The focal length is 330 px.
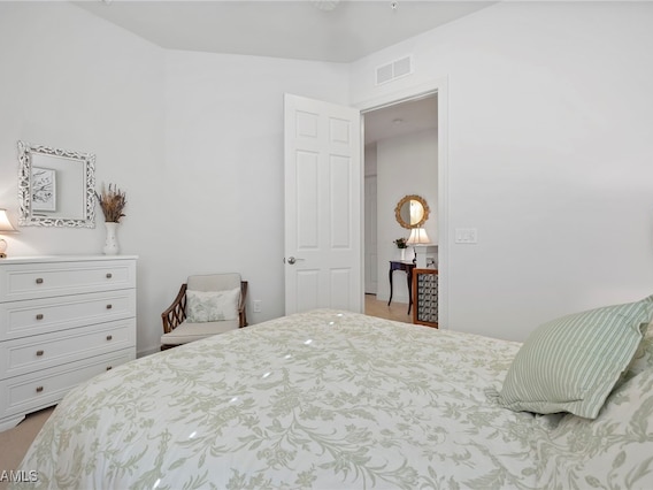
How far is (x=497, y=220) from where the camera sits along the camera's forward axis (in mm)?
2535

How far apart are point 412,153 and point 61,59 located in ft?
14.9

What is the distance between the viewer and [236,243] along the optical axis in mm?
3287

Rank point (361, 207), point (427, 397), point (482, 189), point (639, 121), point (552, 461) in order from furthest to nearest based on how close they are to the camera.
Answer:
point (361, 207) > point (482, 189) > point (639, 121) > point (427, 397) > point (552, 461)

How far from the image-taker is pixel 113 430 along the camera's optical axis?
79 cm

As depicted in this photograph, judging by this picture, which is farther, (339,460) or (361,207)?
(361,207)

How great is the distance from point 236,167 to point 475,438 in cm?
308

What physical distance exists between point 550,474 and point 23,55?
3.49 metres

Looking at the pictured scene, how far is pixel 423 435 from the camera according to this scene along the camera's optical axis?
74 centimetres

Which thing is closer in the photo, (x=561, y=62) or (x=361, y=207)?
(x=561, y=62)

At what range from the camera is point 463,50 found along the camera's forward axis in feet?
8.78

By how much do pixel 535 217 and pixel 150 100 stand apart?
3402 millimetres

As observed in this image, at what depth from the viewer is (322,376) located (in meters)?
1.04

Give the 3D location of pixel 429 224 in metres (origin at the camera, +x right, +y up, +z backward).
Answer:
(1.68, 0.33, -5.32)

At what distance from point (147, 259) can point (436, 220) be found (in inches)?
160

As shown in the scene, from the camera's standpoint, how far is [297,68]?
11.0 feet

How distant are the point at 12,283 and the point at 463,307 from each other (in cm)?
308

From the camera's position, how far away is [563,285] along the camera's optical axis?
7.44 feet

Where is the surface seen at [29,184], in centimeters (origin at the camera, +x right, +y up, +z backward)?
(-208, 42, -229)

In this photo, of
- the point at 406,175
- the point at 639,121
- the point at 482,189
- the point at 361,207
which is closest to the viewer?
the point at 639,121

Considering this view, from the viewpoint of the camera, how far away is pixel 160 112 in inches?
121

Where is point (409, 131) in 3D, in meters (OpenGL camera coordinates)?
(1.36, 1.84, -5.31)

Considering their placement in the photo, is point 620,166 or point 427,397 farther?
point 620,166
